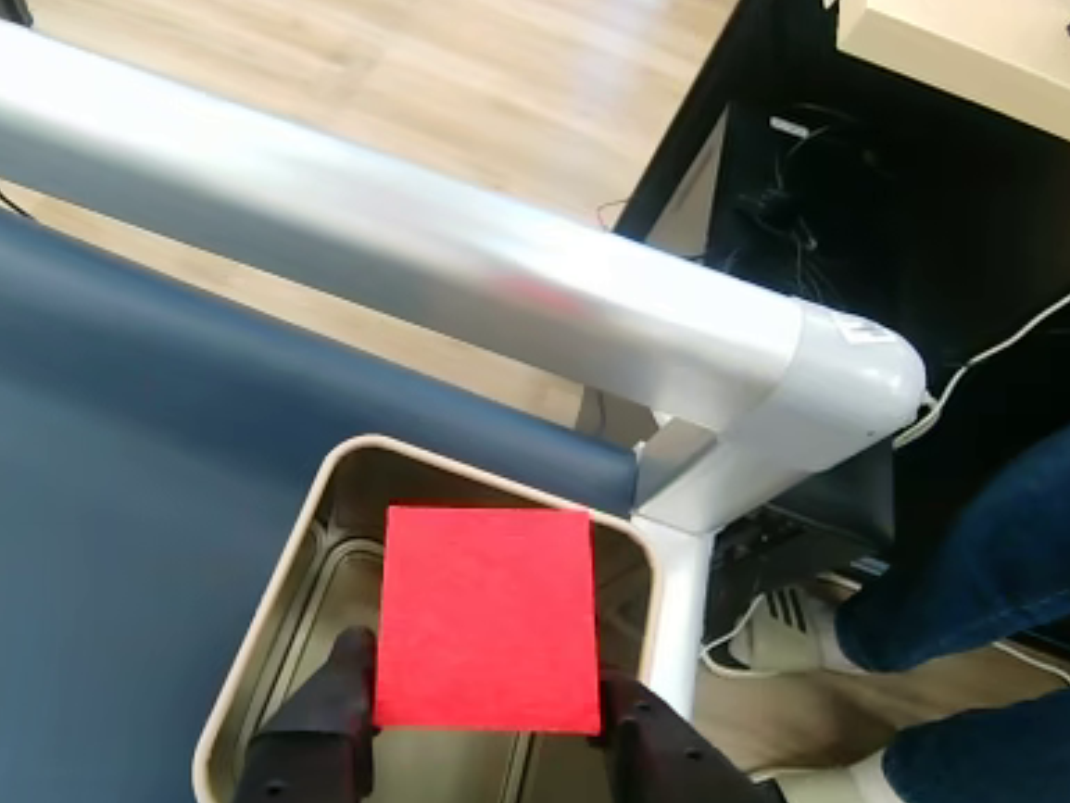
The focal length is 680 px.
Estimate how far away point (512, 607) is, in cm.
12.0
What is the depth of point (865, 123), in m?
0.644
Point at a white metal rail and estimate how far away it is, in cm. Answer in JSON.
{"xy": [279, 190], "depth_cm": 17.2}
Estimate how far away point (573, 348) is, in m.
0.183
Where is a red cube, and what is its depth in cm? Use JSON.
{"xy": [490, 612], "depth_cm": 12.0}
